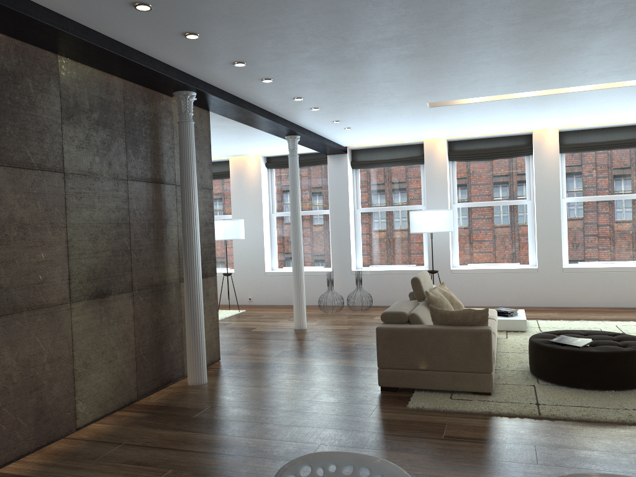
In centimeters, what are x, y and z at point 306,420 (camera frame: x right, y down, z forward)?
(-9, 142, 430)

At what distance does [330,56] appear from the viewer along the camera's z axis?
4.81 metres

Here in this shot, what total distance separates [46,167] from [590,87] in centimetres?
589

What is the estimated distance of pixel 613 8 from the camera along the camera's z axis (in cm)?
397

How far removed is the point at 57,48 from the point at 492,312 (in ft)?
17.7

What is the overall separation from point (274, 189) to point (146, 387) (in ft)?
21.8

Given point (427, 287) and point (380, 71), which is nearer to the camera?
point (380, 71)

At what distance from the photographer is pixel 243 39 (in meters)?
4.30

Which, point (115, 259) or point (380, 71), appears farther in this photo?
point (380, 71)

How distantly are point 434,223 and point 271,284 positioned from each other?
376 centimetres

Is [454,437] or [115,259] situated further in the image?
[115,259]

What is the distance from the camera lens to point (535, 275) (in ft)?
30.9

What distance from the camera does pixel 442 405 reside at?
444 cm

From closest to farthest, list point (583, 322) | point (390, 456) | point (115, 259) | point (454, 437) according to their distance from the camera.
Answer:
1. point (390, 456)
2. point (454, 437)
3. point (115, 259)
4. point (583, 322)

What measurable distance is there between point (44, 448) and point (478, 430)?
3125mm

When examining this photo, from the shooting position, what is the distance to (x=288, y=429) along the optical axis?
13.6ft

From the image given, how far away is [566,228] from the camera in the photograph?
31.3ft

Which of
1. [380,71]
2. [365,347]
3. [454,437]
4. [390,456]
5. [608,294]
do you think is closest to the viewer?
[390,456]

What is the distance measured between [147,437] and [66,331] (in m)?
1.01

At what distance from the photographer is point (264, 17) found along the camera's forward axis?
387cm

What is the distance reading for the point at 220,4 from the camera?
3616 mm

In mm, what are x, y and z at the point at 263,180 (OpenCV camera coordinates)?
(-1093, -1168, 11080)

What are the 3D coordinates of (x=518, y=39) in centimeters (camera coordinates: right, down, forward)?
(166, -165, 456)
